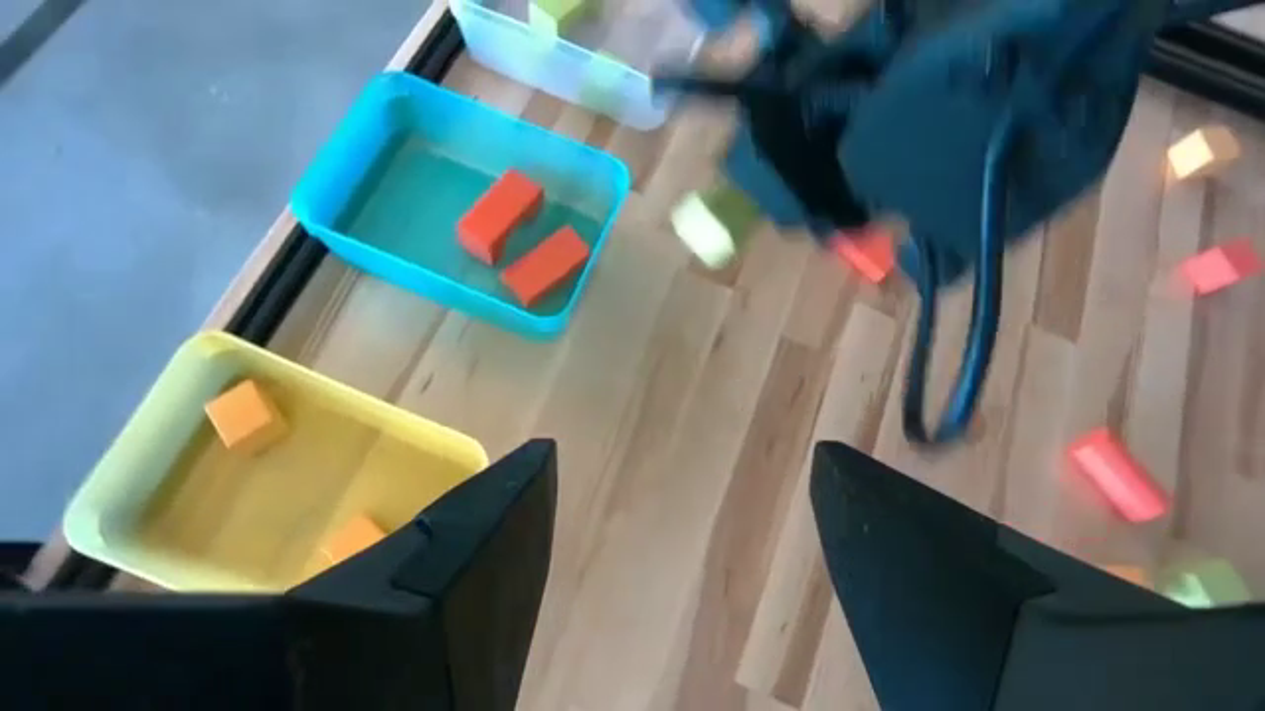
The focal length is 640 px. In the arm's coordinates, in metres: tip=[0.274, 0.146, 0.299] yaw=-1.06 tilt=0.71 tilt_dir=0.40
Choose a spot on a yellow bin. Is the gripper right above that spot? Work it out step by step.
Yellow bin: pixel (240, 474)
Spot straight below the gripper: (608, 566)
Gap right in the picture ≈ -0.229 m
Gap up in the picture ≈ 0.052 m
Picture right, in the arm's axes = (cos(yaw), sin(yaw)) = (cos(-1.06), sin(-1.06)) = (0.489, -0.872)
Picture up, in the arm's axes = (-sin(yaw), cos(yaw)) = (0.872, 0.489)
Move = gap right × picture right + gap up × picture up = -0.229 × (0.489, -0.872) + 0.052 × (0.872, 0.489) = (-0.067, 0.225) m
Target = tip + move = (0.274, 0.146) + (-0.067, 0.225) = (0.207, 0.371) m
Distance to move = √((-0.067)² + 0.225²) = 0.235 m
Lined up (within 0.02 m)? 0.235 ≥ 0.02, so no
